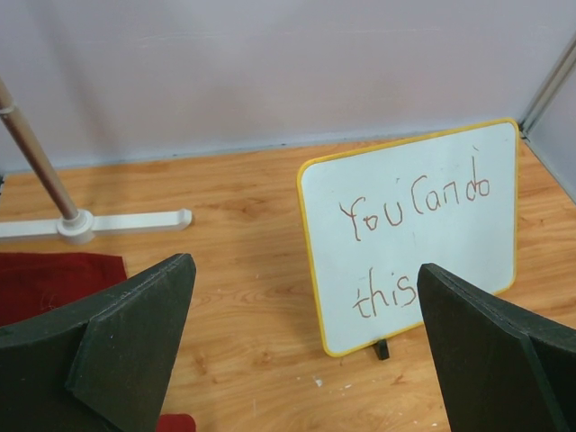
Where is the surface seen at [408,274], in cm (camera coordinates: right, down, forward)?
(17.0, 8.2, 54.1)

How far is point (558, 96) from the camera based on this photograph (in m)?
0.86

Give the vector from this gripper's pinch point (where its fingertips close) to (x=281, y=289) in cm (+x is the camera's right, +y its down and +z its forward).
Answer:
(-1.7, 9.8, 47.6)

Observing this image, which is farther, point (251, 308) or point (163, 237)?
point (163, 237)

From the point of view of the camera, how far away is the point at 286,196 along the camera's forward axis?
2.446 ft

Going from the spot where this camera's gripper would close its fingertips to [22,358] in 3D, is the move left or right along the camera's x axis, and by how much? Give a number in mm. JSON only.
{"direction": "left", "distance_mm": 49}

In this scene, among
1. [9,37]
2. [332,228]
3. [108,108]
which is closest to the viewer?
[332,228]

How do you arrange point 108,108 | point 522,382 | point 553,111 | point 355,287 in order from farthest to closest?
point 553,111 > point 108,108 > point 355,287 > point 522,382

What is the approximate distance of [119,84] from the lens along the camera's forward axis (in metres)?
0.68

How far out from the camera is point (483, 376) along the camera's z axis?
91 millimetres

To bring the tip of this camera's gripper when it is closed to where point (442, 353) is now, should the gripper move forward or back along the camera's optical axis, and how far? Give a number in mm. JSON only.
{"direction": "back", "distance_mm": 29}

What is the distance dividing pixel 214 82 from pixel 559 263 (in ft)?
2.33

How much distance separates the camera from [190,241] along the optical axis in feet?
2.21

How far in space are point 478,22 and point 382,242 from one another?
0.51 meters

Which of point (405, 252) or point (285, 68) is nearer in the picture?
point (405, 252)

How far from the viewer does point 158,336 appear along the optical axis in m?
0.12

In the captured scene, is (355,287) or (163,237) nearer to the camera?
(355,287)

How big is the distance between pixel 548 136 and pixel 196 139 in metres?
0.82

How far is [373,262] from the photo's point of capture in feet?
1.70

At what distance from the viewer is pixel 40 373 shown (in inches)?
2.65

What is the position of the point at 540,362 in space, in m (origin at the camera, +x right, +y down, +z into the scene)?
(0.047, 0.027, 0.069)

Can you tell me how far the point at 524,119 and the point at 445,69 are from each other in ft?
1.03

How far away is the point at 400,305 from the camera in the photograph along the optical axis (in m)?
0.55

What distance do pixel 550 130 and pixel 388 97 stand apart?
0.43 meters

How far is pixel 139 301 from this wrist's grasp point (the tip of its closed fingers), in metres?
0.06

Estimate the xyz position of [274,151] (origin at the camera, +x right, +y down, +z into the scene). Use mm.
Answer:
(-27, -135, 821)

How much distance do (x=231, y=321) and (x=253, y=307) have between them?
0.128 feet
